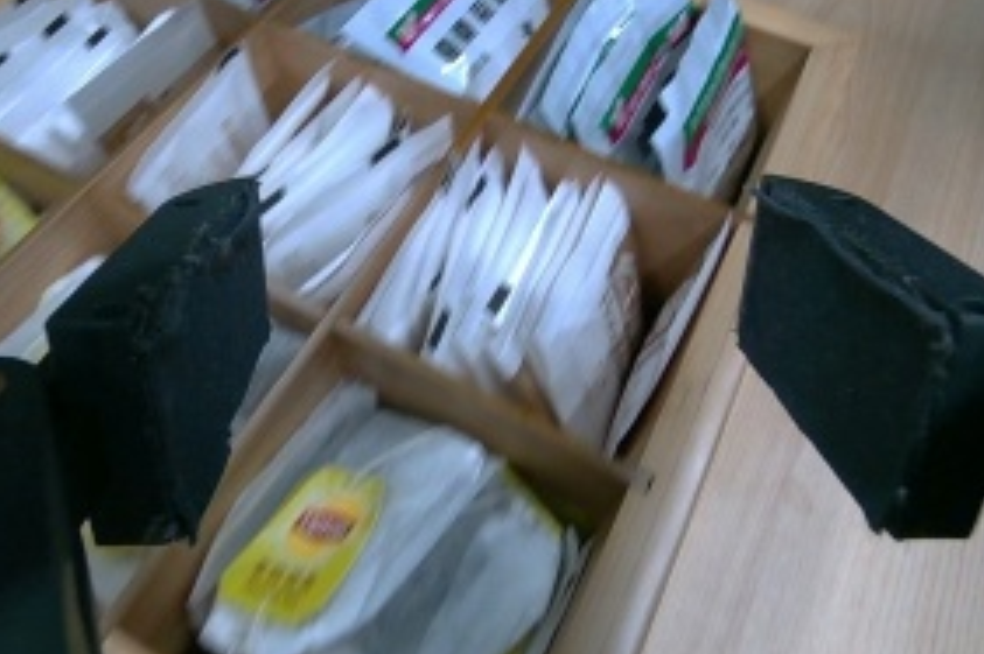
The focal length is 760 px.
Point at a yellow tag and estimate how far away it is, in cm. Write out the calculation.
Location: (288, 571)
Opposite edges: (251, 613), (373, 478)
Size in pixels = sqrt((373 - 251)**2 + (613 - 478)**2) = 182 px
True size ~ 3.2 cm
Depth = focal length * true size / size in pixels = 760 * 3.2 / 182 = 13.4 cm
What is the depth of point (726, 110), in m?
0.203
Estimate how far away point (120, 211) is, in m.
0.180
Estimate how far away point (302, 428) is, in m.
0.161
